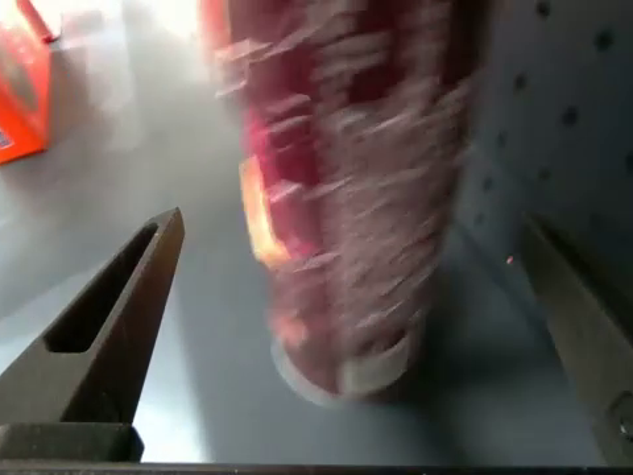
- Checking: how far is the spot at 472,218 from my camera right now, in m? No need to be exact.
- ~0.20 metres.
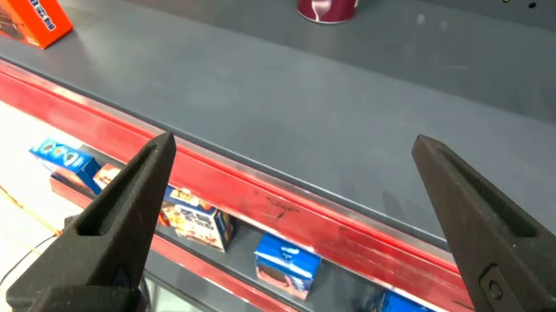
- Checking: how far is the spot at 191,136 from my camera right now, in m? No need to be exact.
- ~0.26 metres.
